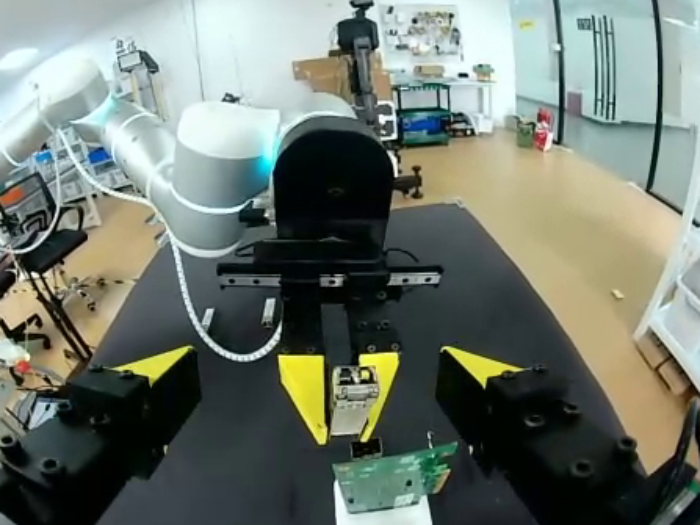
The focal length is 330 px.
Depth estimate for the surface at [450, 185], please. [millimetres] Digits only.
2590
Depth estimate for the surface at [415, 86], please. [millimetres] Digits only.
3392
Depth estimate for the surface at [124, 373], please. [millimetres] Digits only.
70
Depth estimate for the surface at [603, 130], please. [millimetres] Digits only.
2725
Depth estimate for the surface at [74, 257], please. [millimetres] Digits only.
2277
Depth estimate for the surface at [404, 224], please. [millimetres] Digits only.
628
